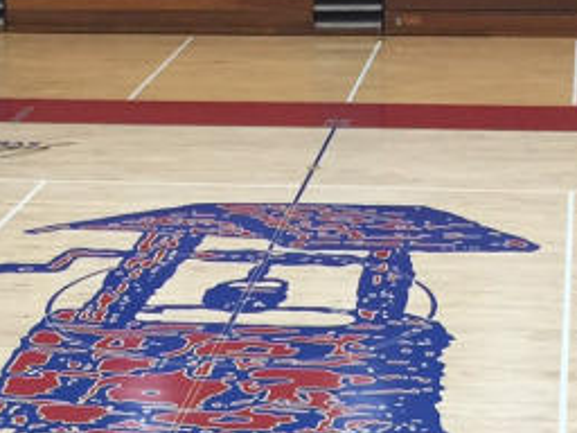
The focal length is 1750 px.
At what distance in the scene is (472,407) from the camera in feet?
26.6

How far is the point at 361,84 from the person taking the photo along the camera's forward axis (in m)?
14.9

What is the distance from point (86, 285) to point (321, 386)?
2.01 metres

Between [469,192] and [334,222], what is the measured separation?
45.4 inches

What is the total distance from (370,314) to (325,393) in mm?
1172

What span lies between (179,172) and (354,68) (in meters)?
3.73

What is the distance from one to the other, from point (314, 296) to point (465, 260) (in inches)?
42.9

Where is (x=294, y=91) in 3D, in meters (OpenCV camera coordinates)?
(0.04, -1.04, 14.67)

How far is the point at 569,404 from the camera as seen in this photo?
8.11 m

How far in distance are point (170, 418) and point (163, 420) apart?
0.13 feet

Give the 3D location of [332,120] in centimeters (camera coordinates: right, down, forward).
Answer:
(34, -75, 1371)

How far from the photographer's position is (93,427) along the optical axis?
7.88 metres

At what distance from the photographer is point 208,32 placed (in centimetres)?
1723

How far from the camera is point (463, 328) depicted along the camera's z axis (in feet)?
30.0

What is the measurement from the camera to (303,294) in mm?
9700

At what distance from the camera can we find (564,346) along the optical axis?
887 cm

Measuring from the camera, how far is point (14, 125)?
13584mm

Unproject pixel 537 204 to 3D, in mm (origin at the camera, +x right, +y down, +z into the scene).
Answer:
(1609, -79, 11420)
